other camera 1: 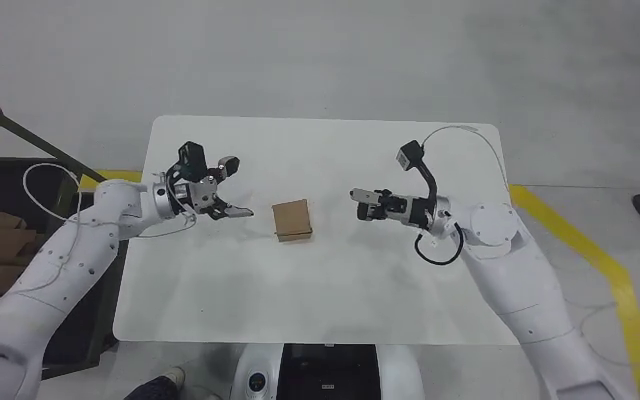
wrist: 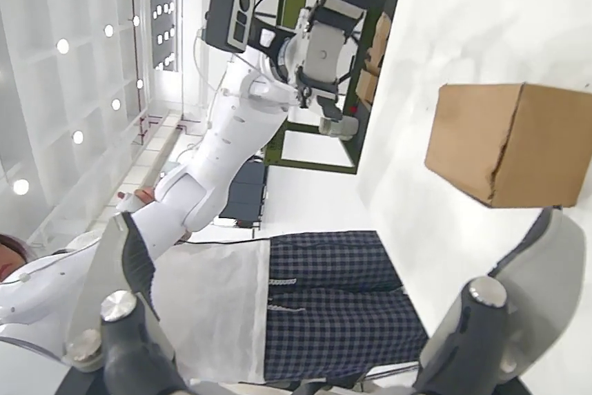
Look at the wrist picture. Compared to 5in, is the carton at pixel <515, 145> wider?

no

